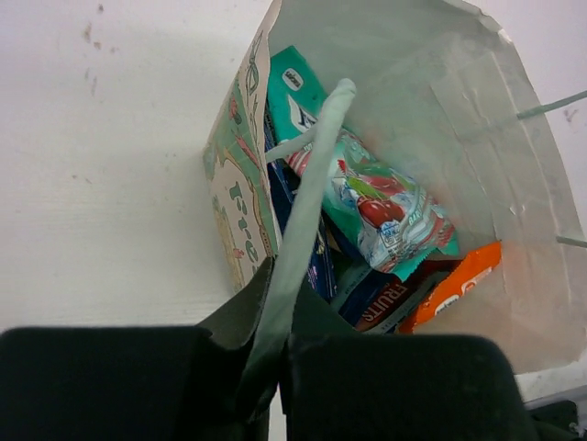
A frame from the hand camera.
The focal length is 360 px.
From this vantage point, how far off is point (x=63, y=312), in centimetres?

About 33.0 cm from the camera.

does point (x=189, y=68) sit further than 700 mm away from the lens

no

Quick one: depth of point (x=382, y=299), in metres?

About 0.238 m.

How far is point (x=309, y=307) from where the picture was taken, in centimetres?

Somewhere near 10.2 cm.

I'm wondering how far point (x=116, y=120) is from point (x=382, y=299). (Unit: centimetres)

Best guess: 30.5 cm.

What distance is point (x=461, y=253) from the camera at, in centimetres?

Point (x=461, y=253) sits about 25.0 cm away.

